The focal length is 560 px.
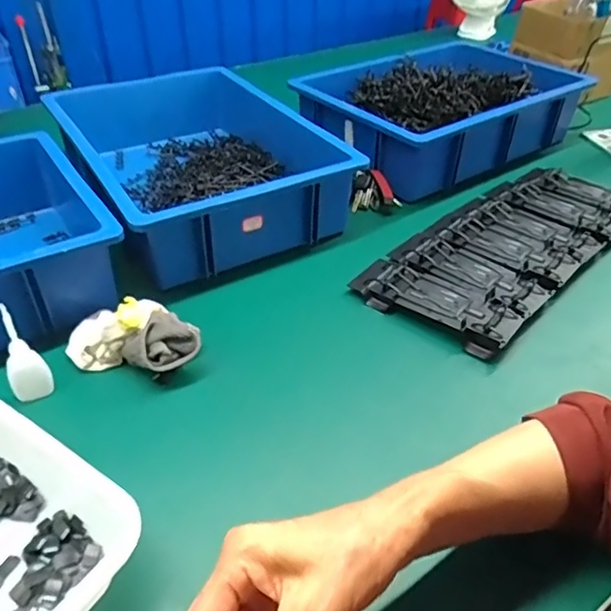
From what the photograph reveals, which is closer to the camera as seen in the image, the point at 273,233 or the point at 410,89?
the point at 273,233

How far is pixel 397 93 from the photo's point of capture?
972mm

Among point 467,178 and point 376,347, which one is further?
point 467,178

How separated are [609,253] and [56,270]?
66.4 cm

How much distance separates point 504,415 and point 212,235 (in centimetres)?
37.3

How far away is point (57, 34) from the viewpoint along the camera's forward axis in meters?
2.24

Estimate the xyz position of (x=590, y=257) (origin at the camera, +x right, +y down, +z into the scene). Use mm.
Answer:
(363, -61, 715)

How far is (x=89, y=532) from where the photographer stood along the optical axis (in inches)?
17.04

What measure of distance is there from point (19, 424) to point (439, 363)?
1.321ft

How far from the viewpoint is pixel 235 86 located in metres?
0.91

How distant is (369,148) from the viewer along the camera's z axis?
82.8 cm

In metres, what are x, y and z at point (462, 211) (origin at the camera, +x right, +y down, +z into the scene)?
(0.225, -0.135, 0.807)

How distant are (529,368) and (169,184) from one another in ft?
1.78

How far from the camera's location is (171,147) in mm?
957

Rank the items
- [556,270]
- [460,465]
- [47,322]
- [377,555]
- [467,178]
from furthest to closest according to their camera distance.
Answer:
[467,178] > [556,270] > [47,322] > [460,465] > [377,555]

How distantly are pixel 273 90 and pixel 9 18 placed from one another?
1.38m

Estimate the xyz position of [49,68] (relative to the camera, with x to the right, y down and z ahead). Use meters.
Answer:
(-0.995, -0.919, 2.183)

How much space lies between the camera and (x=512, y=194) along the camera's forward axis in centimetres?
83.9

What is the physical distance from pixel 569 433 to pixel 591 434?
0.01 m

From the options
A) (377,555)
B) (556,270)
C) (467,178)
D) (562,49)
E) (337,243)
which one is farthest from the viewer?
(562,49)

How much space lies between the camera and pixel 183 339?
0.56 m

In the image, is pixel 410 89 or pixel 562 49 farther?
pixel 562 49

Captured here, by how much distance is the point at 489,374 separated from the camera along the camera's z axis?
586 mm
